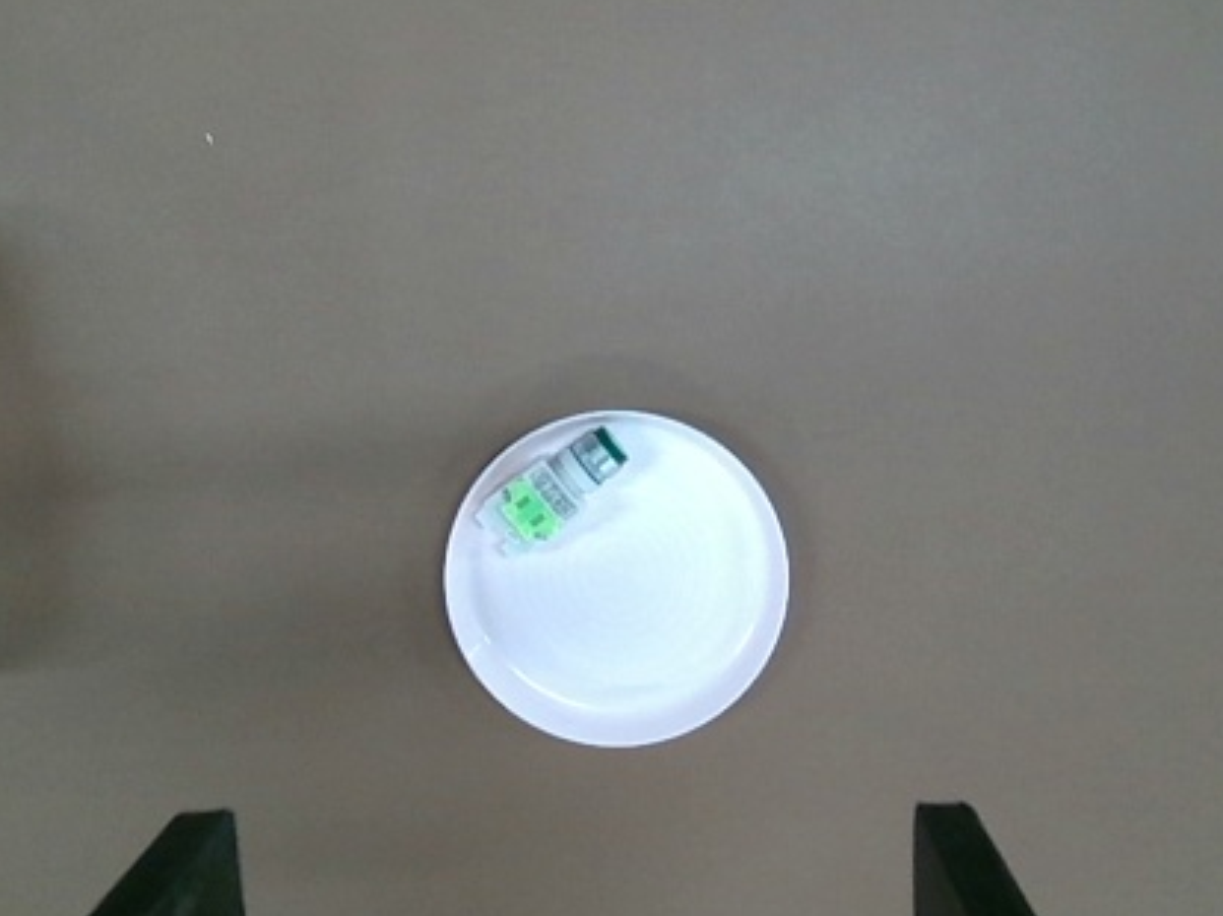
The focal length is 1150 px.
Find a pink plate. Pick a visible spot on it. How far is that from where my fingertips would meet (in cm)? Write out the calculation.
Where the fingertips would meet: pixel (578, 828), depth ≈ 16.4 cm
Pink plate: pixel (666, 630), depth ≈ 62.9 cm
Forward = object depth − fingertip depth = 62.9 − 16.4 = 46.5 cm
Right of the fingertips ≈ 1.8 cm
Down from the fingertips ≈ 6.0 cm
Distance = √(forward² + right² + down²) = √(46.5² + 1.8² + 6.0²) = 46.9 cm
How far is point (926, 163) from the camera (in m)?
0.604
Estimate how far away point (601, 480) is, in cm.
59.5
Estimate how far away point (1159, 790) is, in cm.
64.4
